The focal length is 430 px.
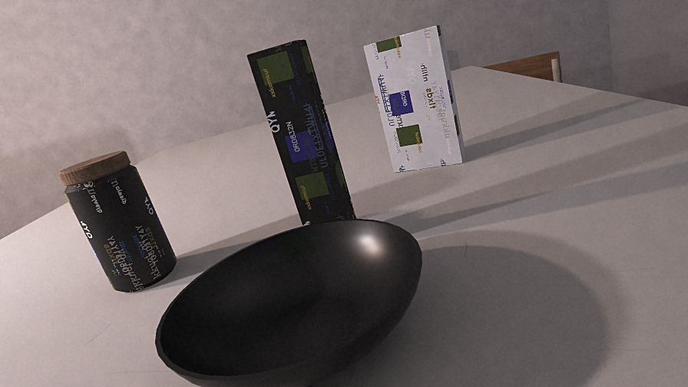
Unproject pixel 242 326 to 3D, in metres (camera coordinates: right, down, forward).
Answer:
(-0.075, 0.098, 0.316)

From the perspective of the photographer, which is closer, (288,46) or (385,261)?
(385,261)

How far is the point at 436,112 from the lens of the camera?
533 millimetres

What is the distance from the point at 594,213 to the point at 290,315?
0.836 ft

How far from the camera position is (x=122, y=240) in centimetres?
42.5

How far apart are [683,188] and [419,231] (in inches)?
8.42

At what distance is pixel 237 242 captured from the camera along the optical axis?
50.2 centimetres

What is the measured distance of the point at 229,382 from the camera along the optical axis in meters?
0.21

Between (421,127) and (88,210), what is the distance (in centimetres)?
38.4

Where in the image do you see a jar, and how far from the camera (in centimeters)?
[119, 221], 42.1 centimeters

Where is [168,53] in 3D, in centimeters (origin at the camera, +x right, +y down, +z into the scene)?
(-105.4, -84.1, 257.1)

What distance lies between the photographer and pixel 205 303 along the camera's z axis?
31.9cm

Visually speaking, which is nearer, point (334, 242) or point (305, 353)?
point (305, 353)

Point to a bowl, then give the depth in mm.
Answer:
(292, 305), 331 mm

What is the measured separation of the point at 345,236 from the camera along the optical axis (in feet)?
1.16

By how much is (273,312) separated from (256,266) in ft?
0.15

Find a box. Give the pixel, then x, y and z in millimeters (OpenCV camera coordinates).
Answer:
[416, 100], at (91, -117, 536)

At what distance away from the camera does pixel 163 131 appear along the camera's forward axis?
8.750 ft

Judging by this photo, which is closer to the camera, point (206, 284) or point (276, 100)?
point (206, 284)

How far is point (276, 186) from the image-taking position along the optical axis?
27.15 inches
